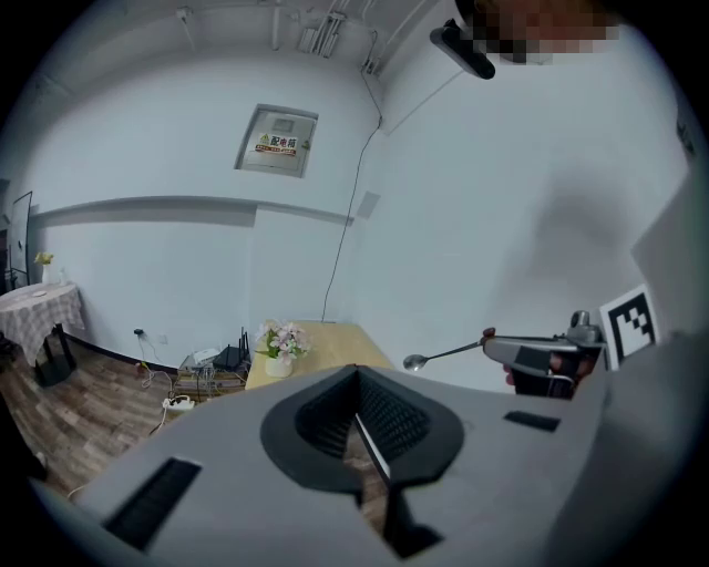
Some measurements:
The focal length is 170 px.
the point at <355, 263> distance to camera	124.6 centimeters
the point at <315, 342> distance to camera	83.5 centimeters
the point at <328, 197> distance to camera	104.7 centimeters
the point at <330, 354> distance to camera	76.2 centimeters
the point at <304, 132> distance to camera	93.5 centimeters
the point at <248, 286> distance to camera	101.9 centimeters
